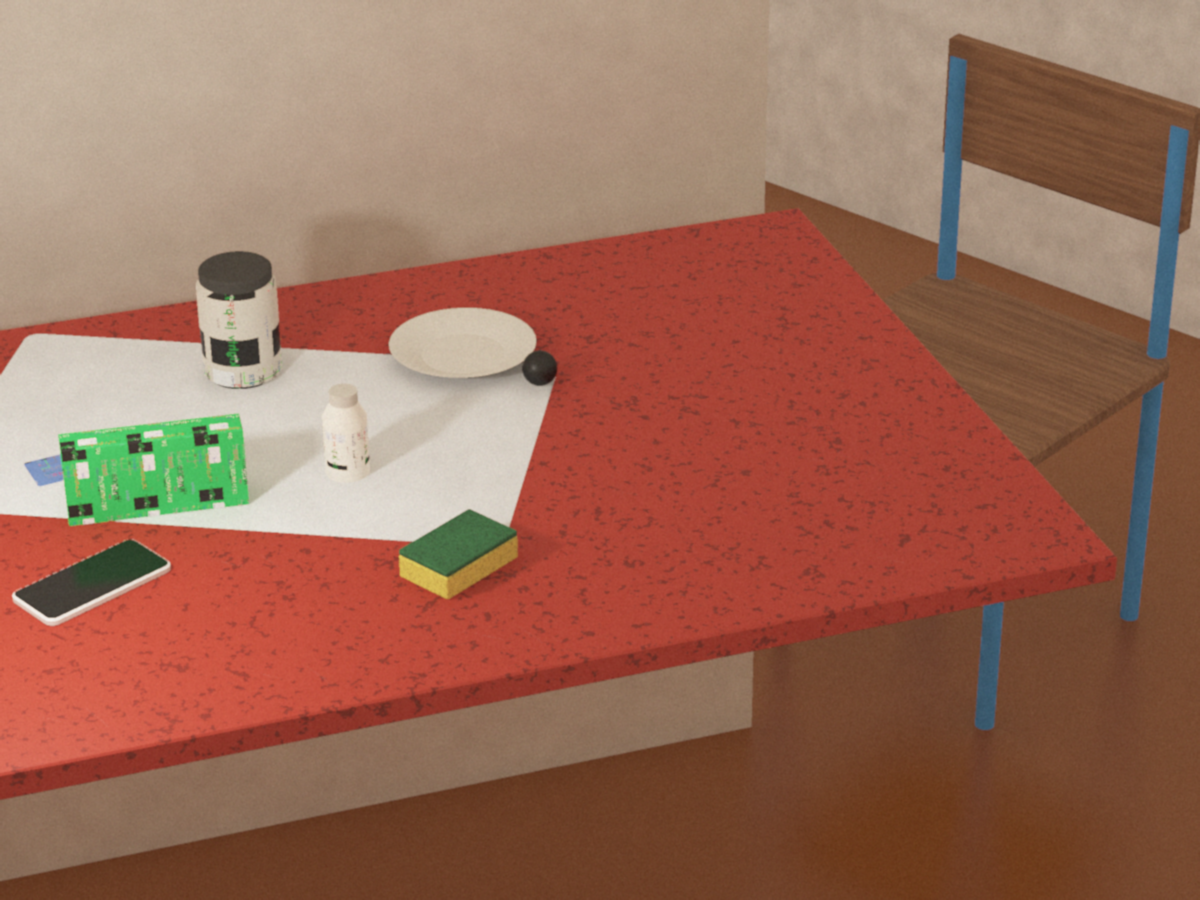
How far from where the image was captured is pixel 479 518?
2834 mm

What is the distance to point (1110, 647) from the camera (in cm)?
427.2

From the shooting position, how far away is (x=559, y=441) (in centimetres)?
303.0

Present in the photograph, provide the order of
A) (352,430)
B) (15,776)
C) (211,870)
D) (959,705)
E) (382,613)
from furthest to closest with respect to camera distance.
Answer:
(959,705)
(211,870)
(352,430)
(382,613)
(15,776)

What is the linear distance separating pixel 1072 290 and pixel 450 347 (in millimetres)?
2336

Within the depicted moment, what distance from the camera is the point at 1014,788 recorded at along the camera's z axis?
3972mm

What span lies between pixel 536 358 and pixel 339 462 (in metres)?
0.286

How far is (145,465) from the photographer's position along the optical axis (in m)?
2.871

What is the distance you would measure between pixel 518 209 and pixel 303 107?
1.055ft

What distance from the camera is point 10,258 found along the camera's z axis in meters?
3.376

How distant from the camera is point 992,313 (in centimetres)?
422.6

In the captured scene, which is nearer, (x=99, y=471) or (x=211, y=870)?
(x=99, y=471)

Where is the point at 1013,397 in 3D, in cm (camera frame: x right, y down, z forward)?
(58.9, -7.5, 400.4)

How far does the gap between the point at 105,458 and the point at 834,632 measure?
2.488ft

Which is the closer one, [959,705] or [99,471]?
[99,471]

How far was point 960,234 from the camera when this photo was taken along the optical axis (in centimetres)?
541.8

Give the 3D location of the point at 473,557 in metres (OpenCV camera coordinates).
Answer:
(-0.125, 0.106, 2.772)
